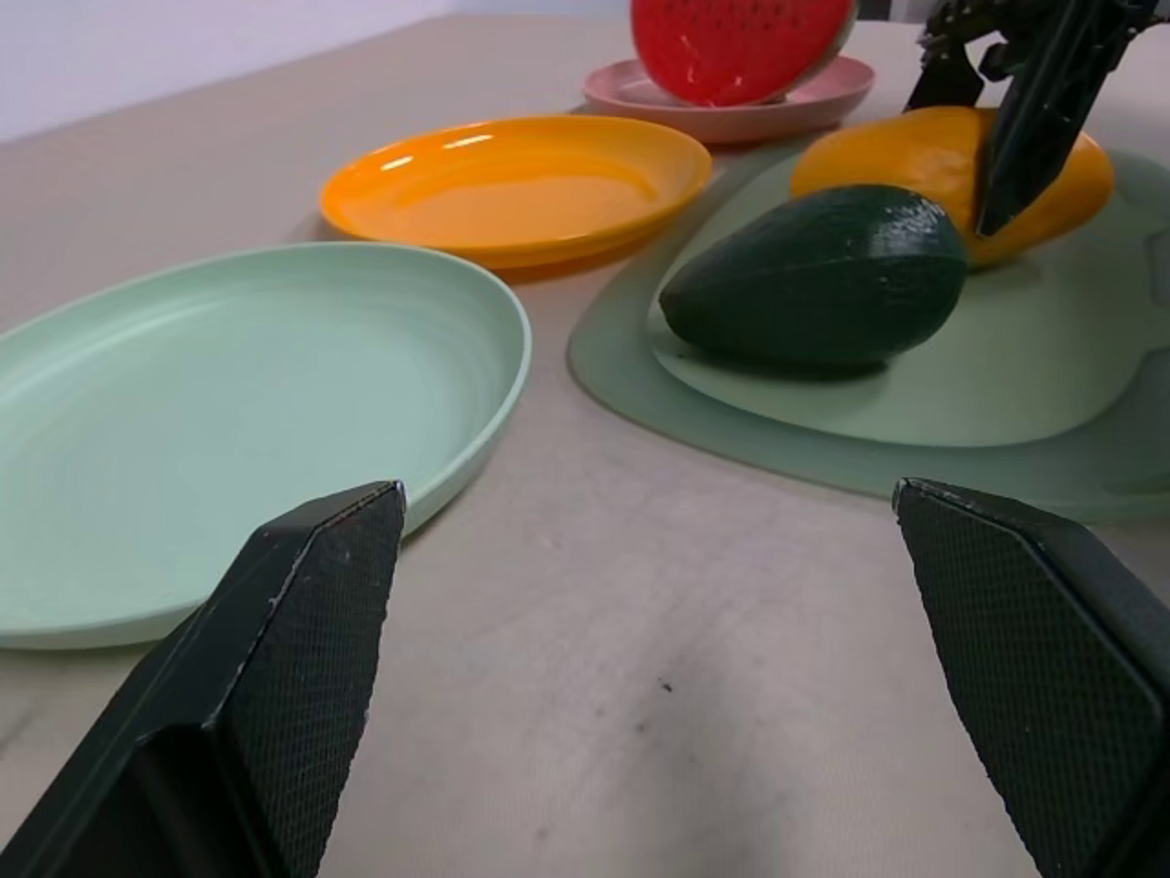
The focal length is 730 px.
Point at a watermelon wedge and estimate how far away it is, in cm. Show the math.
Pixel: (717, 53)
Endpoints: (638, 53), (838, 53)
Size in the image = 838 - 638 = 200 px
True size: about 12.7 cm
Depth = focal length * true size / size in the image = 730 * 12.7 / 200 = 46.4 cm
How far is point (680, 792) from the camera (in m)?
0.13
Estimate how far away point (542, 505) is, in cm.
19.6
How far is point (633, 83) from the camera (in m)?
0.51
